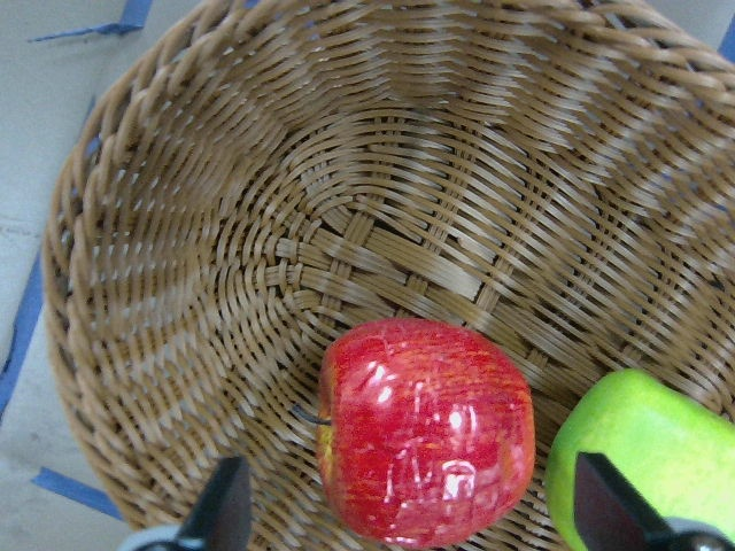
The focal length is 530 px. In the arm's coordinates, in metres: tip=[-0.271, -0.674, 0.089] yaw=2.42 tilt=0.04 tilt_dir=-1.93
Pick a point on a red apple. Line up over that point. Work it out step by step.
Red apple: pixel (425, 450)
Spot straight below the gripper: (410, 468)
Gap right in the picture ≈ 0.005 m
Gap up in the picture ≈ 0.005 m
Picture right, in the arm's axes = (cos(yaw), sin(yaw)) = (cos(2.42), sin(2.42)) = (-0.751, 0.661)
Picture up, in the arm's axes = (-sin(yaw), cos(yaw)) = (-0.661, -0.751)
Move = gap right · picture right + gap up · picture up = 0.005 · (-0.751, 0.661) + 0.005 · (-0.661, -0.751) = (-0.007, 0.000) m
New position = tip + move = (-0.271, -0.674) + (-0.007, 0.000) = (-0.278, -0.674) m
Length of the move = √((-0.007)² + 0.000²) = 0.007 m
Lined up before moving (within 0.02 m)? 0.007 < 0.02, so yes
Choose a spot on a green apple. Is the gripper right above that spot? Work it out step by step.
Green apple: pixel (664, 441)
Spot straight below the gripper: (410, 468)
Gap right in the picture ≈ 0.089 m
Gap up in the picture ≈ -0.001 m
Picture right, in the arm's axes = (cos(yaw), sin(yaw)) = (cos(2.42), sin(2.42)) = (-0.751, 0.661)
Picture up, in the arm's axes = (-sin(yaw), cos(yaw)) = (-0.661, -0.751)
Move = gap right · picture right + gap up · picture up = 0.089 · (-0.751, 0.661) + (-0.001) · (-0.661, -0.751) = (-0.066, 0.060) m
New position = tip + move = (-0.271, -0.674) + (-0.066, 0.060) = (-0.337, -0.614) m
Length of the move = √((-0.066)² + 0.060²) = 0.089 m
Lined up (within 0.02 m)? 0.089 ≥ 0.02, so no
